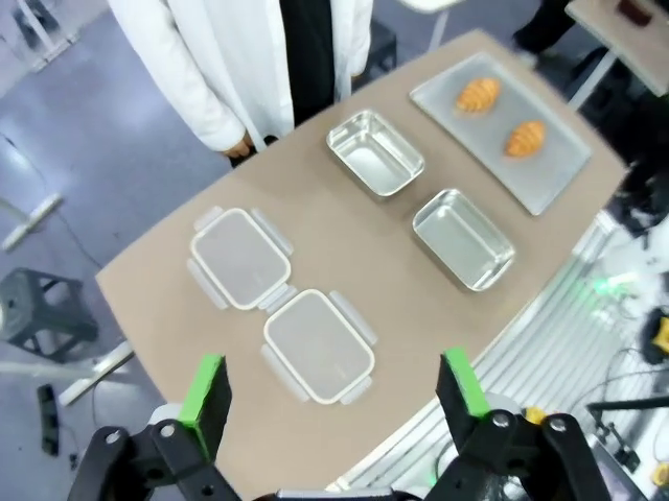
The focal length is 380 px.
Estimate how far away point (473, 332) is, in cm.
66.6
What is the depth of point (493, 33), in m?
2.17
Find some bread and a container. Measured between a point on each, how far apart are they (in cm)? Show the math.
Bread: at (479, 94), depth ≈ 79.5 cm
Container: at (374, 153), depth ≈ 77.6 cm
Gap across the image ≈ 30.6 cm
Depth gap = 79.5 − 77.6 = 1.9 cm
Distance = √(gap across the image² + depth gap²) = √(30.6² + 1.9²) = 30.7 cm
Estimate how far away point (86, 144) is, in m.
1.82
